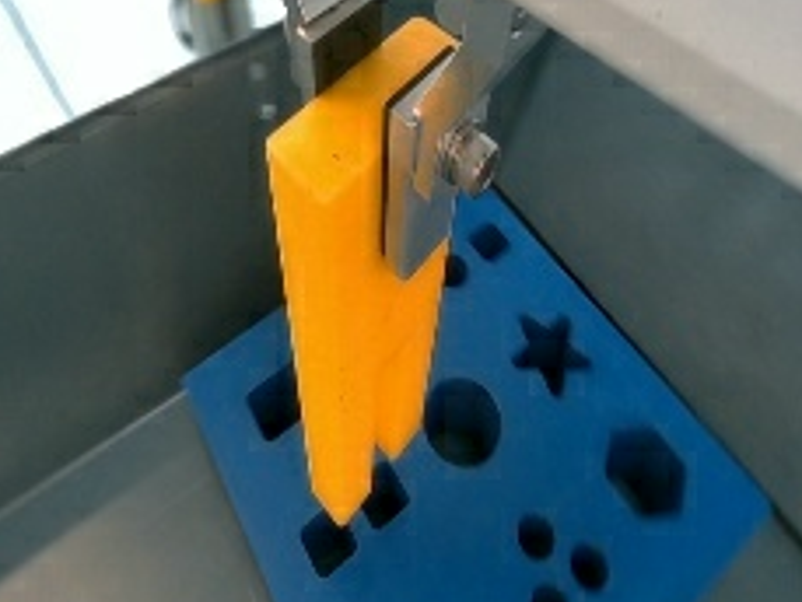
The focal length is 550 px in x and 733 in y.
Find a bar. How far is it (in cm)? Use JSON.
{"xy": [351, 267], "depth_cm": 14.7}
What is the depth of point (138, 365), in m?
0.353
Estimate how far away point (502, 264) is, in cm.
35.5
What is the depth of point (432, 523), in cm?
27.9
